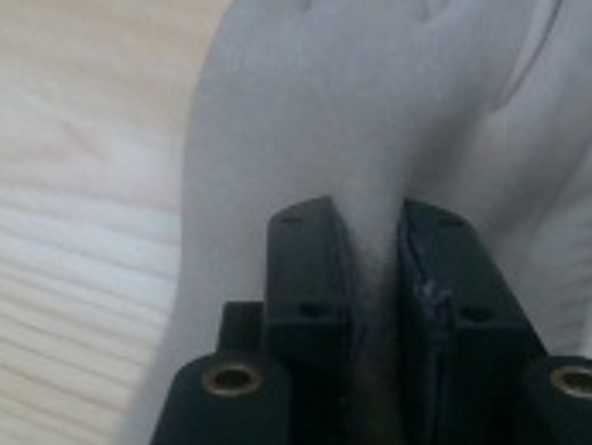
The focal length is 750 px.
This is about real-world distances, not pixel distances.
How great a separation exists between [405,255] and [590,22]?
5.8 cm

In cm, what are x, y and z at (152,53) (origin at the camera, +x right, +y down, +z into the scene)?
(-3.1, -3.6, 15.9)

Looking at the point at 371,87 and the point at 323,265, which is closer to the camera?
the point at 323,265

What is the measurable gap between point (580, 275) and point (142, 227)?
7.7 centimetres

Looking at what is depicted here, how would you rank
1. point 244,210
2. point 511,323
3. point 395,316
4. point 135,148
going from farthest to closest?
point 135,148 → point 244,210 → point 395,316 → point 511,323

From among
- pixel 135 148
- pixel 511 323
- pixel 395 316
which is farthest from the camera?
pixel 135 148

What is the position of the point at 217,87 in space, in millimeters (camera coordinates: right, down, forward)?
(-15, -25, 140)

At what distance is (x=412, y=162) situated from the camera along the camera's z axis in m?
0.109

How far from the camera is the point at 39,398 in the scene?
12.4 cm

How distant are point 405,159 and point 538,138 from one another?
19 mm

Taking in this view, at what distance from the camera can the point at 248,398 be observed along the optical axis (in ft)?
0.218

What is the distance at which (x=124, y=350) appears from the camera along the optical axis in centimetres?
12.6

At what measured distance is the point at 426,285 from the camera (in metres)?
0.080

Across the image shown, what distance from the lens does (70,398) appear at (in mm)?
123

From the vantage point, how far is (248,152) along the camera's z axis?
0.124m

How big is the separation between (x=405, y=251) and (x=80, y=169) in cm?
7.9

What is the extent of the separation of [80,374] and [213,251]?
0.033 meters

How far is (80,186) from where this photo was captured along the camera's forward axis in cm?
14.4

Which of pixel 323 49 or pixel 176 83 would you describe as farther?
pixel 176 83

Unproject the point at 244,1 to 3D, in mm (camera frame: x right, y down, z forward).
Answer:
(-11, -46, 155)

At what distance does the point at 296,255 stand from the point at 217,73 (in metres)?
0.065

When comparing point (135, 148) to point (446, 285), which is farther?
point (135, 148)

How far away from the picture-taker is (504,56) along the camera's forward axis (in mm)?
119
